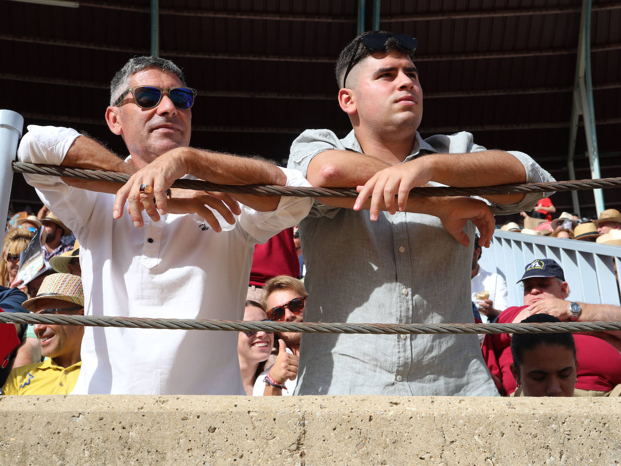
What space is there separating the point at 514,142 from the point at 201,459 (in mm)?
18552

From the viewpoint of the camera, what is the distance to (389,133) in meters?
2.12

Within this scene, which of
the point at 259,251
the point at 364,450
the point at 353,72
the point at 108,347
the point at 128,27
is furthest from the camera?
the point at 128,27

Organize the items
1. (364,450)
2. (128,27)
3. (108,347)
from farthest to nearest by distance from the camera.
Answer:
1. (128,27)
2. (108,347)
3. (364,450)

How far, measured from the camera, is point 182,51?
51.5 feet

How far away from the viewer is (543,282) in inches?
162

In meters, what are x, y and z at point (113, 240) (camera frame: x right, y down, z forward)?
(-0.65, 0.03, 2.02)

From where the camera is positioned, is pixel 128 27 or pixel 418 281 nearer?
pixel 418 281

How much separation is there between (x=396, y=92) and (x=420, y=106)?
0.10m

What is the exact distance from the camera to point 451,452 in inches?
51.5

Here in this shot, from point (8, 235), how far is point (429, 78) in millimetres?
12795

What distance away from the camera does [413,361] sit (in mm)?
1869

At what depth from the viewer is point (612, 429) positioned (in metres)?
1.32

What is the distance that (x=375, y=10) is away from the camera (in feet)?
47.3

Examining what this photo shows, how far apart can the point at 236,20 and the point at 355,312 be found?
14366mm

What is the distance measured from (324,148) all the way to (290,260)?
221cm

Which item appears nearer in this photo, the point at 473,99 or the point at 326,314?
the point at 326,314

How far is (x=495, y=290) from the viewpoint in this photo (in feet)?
18.1

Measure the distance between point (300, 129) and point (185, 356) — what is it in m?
16.0

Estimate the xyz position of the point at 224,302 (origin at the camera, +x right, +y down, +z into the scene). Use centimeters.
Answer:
(-28, 23, 201)

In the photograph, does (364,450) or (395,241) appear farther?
(395,241)

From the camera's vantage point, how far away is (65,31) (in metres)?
15.3

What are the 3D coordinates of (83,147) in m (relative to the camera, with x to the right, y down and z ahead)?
(-0.68, -0.25, 1.83)
